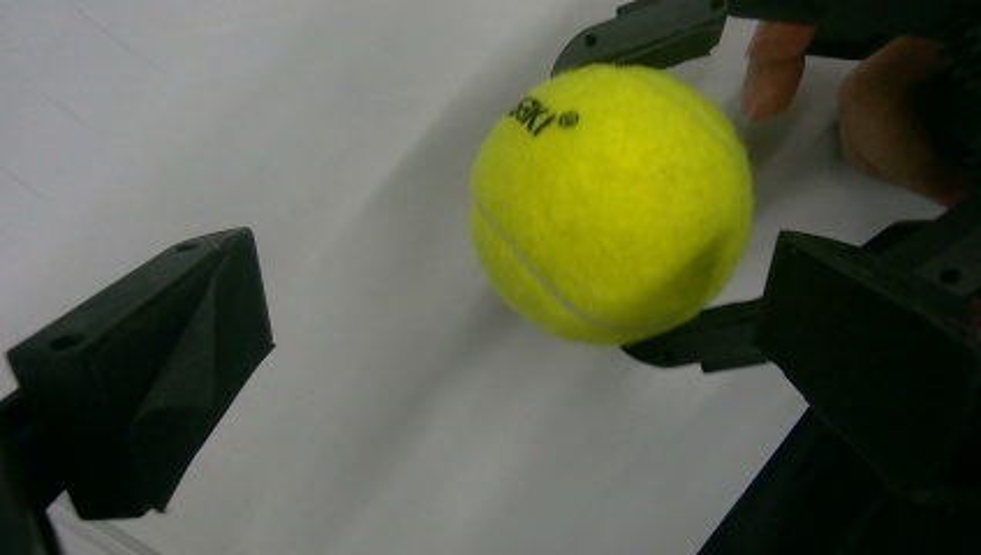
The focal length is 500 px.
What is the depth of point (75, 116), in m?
0.176
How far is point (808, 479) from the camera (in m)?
0.203
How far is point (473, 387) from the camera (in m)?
0.192
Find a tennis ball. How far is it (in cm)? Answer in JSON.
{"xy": [611, 209], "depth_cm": 9.4}
